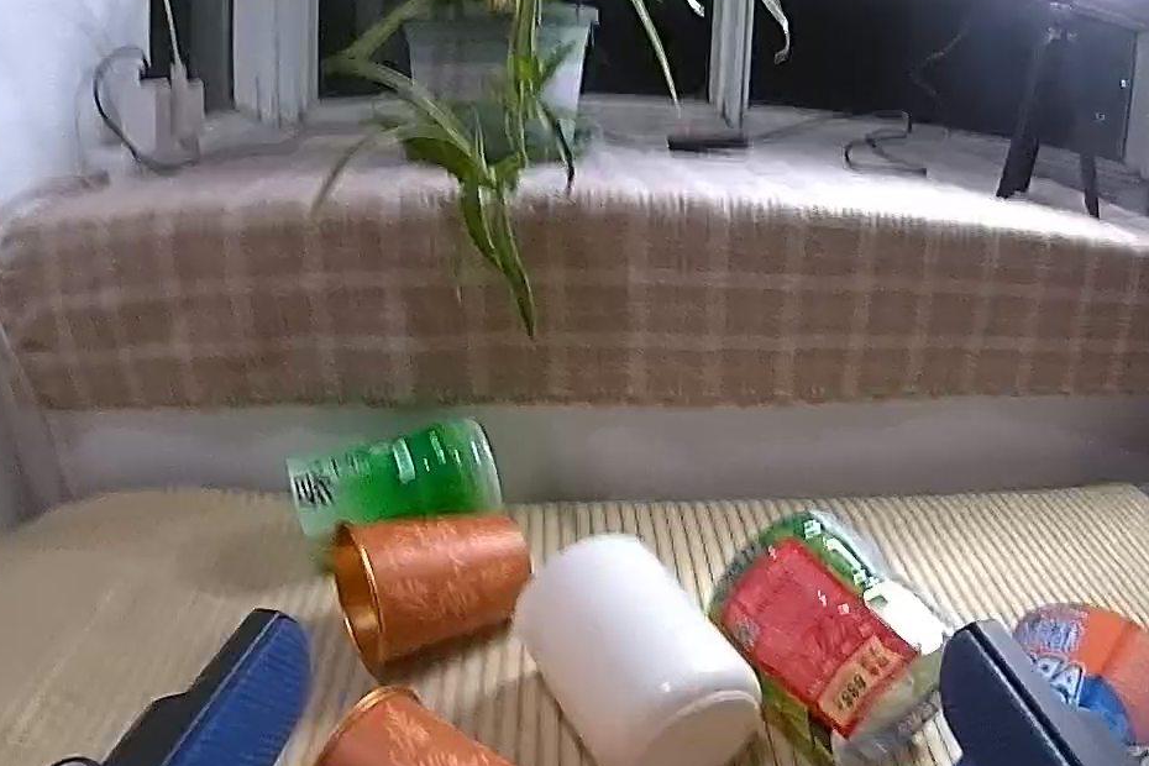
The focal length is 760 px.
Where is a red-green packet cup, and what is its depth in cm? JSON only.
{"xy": [827, 639], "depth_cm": 28.2}
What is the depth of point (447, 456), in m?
0.414
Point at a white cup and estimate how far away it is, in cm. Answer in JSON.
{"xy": [641, 676], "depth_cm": 26.5}
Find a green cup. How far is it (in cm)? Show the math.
Position in the image: (400, 478)
Endpoints: (293, 505), (495, 460)
Size in pixels = sqrt((495 - 293)^2 + (505 - 460)^2) = 207 px
Real size: about 11.5 cm
Distance from the camera = focal length * real size / size in pixels = 760 * 11.5 / 207 = 42.2 cm
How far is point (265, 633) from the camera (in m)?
0.095
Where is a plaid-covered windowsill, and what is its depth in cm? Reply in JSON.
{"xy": [617, 293], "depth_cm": 45.0}
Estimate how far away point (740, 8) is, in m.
1.068
